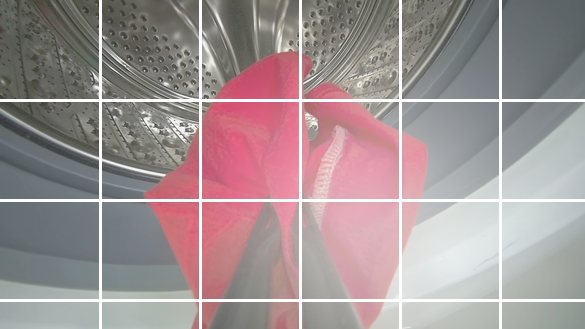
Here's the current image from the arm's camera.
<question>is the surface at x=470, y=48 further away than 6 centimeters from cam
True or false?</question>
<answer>true</answer>
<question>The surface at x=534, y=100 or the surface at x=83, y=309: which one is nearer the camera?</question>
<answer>surface at x=534, y=100</answer>
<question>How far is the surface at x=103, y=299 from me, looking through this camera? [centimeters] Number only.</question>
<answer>11.5</answer>
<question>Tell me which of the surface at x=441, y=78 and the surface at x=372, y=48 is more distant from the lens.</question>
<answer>surface at x=372, y=48</answer>
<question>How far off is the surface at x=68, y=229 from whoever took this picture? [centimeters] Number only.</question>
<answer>10.4</answer>
